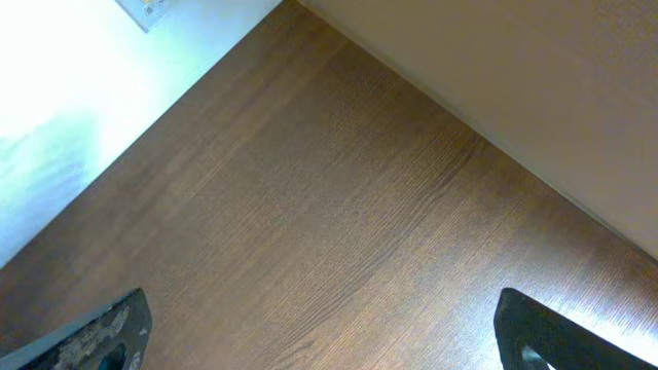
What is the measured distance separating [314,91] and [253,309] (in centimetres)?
33.8

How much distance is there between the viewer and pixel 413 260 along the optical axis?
450 millimetres

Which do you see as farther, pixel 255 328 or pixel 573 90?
pixel 255 328

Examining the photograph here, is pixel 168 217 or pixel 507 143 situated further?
pixel 168 217

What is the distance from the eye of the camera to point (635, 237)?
412 millimetres

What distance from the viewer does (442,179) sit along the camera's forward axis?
47.4cm

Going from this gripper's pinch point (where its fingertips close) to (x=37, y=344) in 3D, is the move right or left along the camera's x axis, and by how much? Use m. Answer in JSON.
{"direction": "left", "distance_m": 0.055}

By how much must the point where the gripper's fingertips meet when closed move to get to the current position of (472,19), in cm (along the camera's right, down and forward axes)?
(15.1, -20.5, 24.6)

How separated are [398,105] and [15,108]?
487 mm

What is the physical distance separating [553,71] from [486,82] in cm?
8.5

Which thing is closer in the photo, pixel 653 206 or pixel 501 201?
pixel 653 206

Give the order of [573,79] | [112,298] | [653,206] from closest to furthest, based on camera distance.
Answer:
[573,79]
[653,206]
[112,298]

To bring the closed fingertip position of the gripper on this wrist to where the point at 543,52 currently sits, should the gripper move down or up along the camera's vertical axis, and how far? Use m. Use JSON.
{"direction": "up", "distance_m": 0.158}

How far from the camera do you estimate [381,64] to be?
0.532m

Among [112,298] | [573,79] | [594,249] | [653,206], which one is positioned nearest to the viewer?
[573,79]

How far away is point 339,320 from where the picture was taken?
44.1cm

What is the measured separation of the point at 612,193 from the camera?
38.3cm

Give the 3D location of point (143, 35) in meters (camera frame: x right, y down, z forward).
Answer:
(-0.242, -0.197, 0.438)

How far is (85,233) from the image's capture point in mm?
512

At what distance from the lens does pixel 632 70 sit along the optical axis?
0.263 m

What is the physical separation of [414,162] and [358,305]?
0.215 metres

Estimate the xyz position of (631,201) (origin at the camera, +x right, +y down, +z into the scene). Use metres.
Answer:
(0.344, 0.020, 0.371)

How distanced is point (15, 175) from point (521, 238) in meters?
0.674

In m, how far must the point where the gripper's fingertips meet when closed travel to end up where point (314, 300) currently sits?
0.378

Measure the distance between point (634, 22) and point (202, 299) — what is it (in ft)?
1.757

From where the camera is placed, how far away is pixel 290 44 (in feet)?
1.835

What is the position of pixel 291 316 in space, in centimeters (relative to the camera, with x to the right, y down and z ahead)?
(-4.7, 17.8, 44.9)
